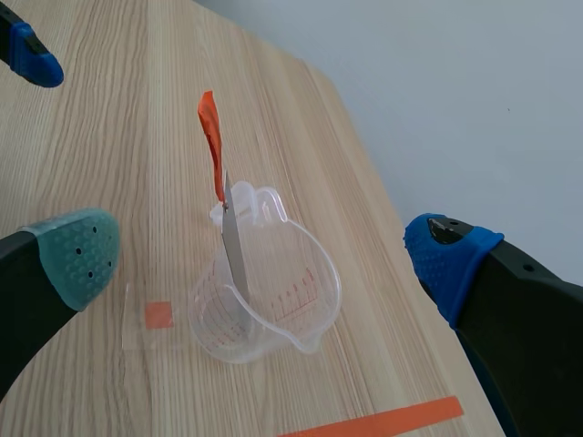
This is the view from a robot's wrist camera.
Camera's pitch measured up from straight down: 53 degrees
